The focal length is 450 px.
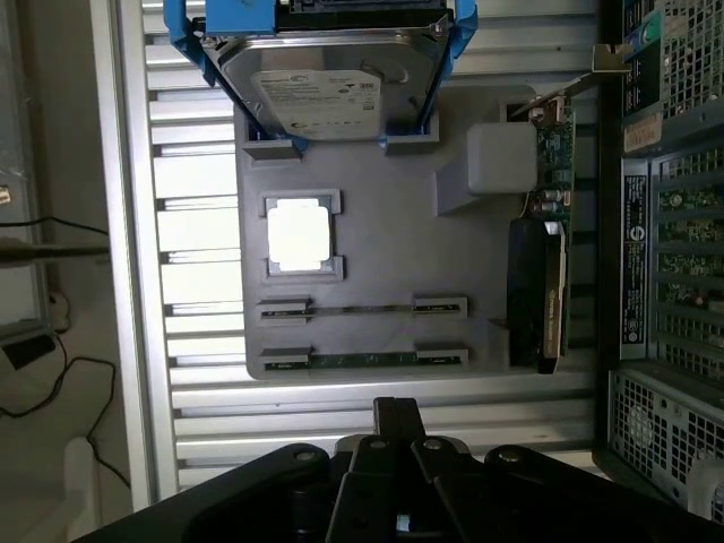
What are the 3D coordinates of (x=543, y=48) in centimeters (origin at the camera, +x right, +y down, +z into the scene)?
(13.3, -16.7, 32.1)

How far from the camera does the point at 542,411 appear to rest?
33.9 cm

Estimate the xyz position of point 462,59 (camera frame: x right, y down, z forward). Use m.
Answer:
(0.074, -0.158, 0.323)

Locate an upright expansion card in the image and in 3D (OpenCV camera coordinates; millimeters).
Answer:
[548,226], at (107, -29, 255)

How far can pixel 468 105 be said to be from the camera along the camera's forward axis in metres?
0.318

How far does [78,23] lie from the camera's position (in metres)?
1.111

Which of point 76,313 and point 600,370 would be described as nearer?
point 600,370

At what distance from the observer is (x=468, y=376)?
1.105 ft

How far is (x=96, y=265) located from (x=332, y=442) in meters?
1.087

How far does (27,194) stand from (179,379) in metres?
1.018

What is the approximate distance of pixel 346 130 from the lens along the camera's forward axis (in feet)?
0.947

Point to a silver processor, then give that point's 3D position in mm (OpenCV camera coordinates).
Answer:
[300,235], at (-42, -28, 309)

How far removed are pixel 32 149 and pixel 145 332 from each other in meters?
1.059

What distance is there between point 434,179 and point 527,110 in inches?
3.05

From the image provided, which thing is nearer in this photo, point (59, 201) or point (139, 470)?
point (139, 470)

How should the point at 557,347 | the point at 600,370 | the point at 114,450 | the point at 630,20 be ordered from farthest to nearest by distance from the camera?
the point at 114,450
the point at 600,370
the point at 630,20
the point at 557,347

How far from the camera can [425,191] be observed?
0.320m

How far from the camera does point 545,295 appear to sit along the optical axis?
0.826 feet

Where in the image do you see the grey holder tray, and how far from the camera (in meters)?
(373, 243), 0.323 meters

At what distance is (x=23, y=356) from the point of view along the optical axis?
3.853 ft
